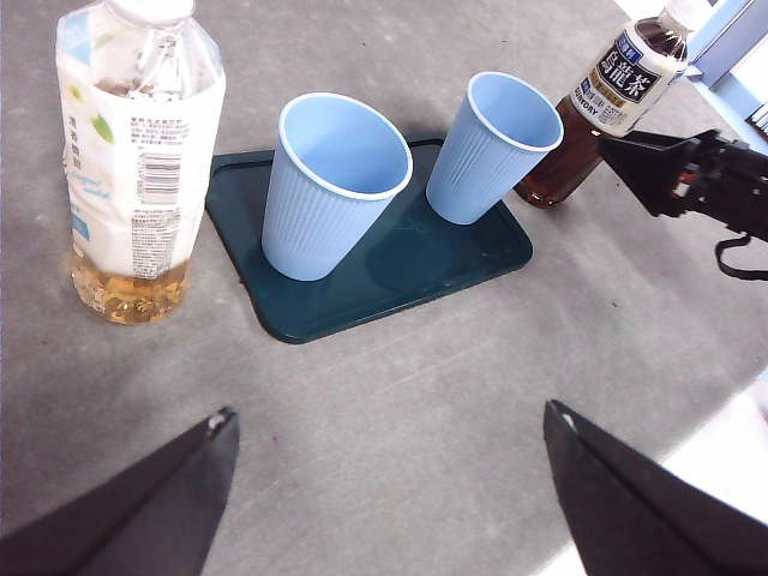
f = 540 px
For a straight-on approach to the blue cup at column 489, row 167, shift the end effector 7cm to the right and 1cm up.
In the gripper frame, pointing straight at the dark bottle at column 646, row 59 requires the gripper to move up.
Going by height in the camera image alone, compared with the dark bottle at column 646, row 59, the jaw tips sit lower.
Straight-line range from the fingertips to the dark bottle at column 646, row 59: 41cm.
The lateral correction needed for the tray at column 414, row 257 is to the right.
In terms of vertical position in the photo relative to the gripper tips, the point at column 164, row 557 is further down.
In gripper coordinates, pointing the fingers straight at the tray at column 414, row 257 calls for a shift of 2cm to the right and 6cm down.
